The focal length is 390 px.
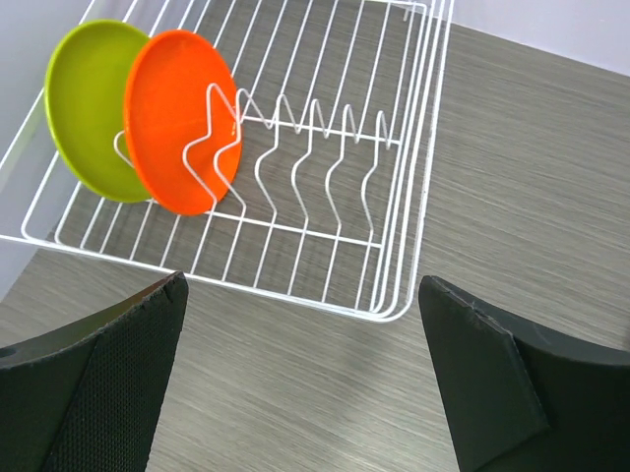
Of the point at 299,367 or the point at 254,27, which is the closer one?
the point at 299,367

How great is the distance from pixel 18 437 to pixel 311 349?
0.941ft

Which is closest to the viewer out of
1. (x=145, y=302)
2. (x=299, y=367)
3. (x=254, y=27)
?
(x=145, y=302)

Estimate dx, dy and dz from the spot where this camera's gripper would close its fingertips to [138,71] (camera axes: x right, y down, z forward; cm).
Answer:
(-11.9, -13.3, 11.5)

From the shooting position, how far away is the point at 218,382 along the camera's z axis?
1.091 feet

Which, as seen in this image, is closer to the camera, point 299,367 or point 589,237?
point 299,367

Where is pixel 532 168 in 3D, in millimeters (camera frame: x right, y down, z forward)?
(219, -71, 389)

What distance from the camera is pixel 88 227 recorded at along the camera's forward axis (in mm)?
384

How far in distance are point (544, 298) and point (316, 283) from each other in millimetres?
207

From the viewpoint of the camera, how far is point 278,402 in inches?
12.81

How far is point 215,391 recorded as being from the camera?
1.082 ft

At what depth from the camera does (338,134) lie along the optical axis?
40.7cm

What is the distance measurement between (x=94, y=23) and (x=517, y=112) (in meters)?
0.404

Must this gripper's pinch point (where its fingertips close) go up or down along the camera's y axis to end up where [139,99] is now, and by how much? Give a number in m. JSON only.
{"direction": "up", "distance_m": 0.118}

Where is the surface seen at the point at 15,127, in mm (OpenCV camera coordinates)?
(-266, -98, 339)

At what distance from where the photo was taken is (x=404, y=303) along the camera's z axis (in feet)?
1.144

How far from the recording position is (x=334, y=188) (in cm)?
38.9

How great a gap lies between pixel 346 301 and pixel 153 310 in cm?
25.0

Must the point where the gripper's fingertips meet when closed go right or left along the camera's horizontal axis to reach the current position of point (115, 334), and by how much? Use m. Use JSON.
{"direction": "left", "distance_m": 0.045}

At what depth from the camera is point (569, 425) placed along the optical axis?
6.7cm

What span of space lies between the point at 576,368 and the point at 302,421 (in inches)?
11.51

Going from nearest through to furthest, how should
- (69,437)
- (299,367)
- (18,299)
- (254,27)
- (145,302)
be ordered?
(69,437)
(145,302)
(299,367)
(18,299)
(254,27)

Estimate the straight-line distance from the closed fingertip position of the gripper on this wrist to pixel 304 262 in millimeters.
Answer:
216

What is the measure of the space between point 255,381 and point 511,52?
446 mm

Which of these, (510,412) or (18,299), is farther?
(18,299)

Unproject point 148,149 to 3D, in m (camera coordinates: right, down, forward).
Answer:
(-0.128, -0.067, 0.293)

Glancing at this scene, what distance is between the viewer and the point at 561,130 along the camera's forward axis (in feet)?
1.318
